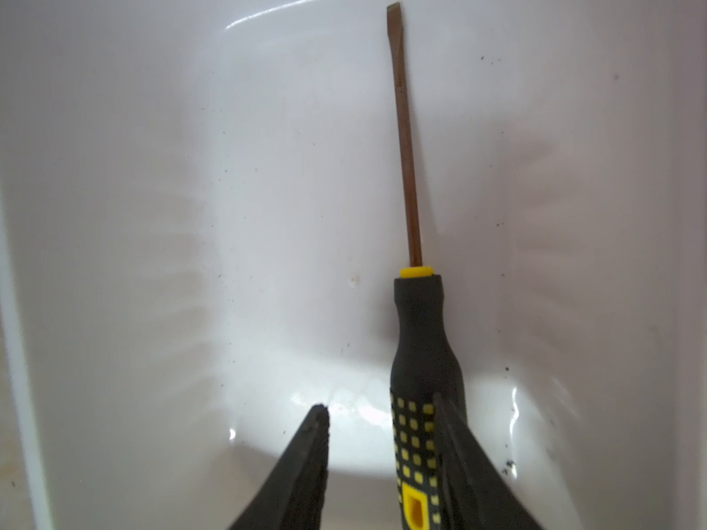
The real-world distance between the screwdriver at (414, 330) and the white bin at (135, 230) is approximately 106 mm.
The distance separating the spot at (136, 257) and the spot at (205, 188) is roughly 37 mm.
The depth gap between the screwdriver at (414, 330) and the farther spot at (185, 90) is 20 mm.
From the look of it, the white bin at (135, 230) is 114 mm from the camera.
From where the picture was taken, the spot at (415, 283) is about 107 mm away.
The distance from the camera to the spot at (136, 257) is 114 mm.
